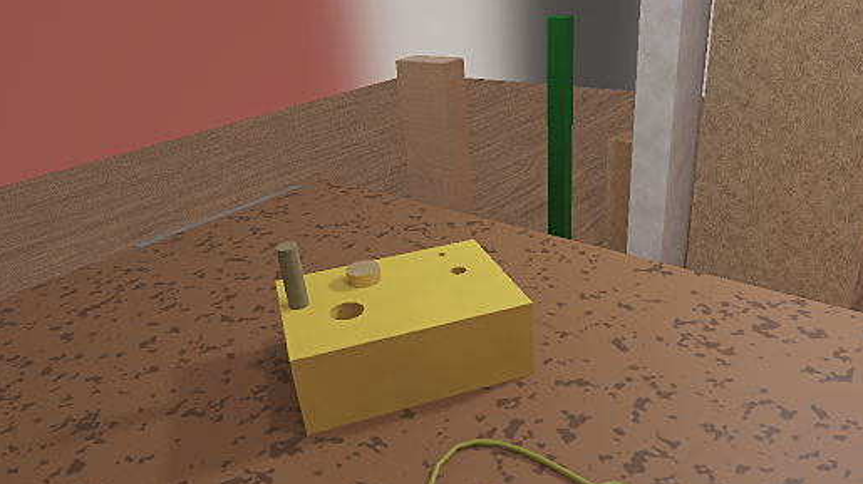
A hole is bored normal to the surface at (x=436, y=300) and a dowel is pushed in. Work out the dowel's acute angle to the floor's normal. 0 degrees.
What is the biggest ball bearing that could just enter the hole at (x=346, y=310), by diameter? 21 mm.
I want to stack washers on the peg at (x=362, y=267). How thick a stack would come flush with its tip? 9 mm.
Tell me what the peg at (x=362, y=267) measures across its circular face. 22 mm.
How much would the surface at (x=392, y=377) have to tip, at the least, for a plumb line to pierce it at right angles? 90 degrees.
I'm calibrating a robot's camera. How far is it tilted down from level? 24 degrees.
